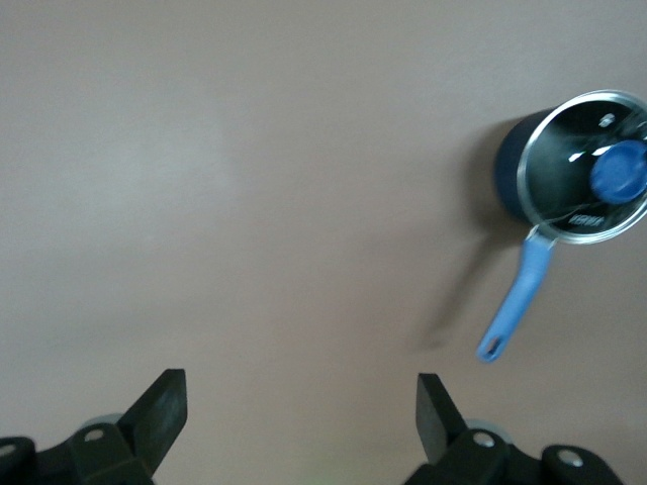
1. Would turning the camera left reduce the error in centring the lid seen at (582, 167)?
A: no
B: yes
A
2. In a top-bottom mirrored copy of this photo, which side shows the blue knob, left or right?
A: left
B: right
B
